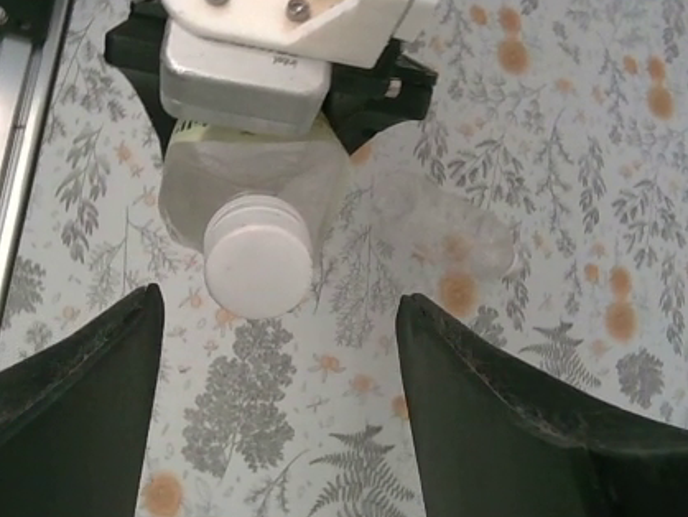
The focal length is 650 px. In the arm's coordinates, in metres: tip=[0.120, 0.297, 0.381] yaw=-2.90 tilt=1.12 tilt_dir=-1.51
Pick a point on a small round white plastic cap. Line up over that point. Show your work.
Small round white plastic cap: at (264, 264)
Spot straight below the gripper: (243, 315)
Offset right in the image: about 0.003 m
Offset up in the image: about 0.014 m
Image right, in the arm's axes = (cos(yaw), sin(yaw)) = (cos(-2.90), sin(-2.90)) = (-0.971, -0.239)
Image up, in the arm's axes = (-sin(yaw), cos(yaw)) = (0.239, -0.971)
Move = offset right * image right + offset up * image up = 0.003 * (-0.971, -0.239) + 0.014 * (0.239, -0.971) = (0.000, -0.014) m
Goal = tip + move = (0.120, 0.297) + (0.000, -0.014) = (0.120, 0.283) m
Distance to move = sqrt(0.000^2 + (-0.014)^2) = 0.014 m
Lined up before the move (within 0.02 m)? 0.014 < 0.02, so yes
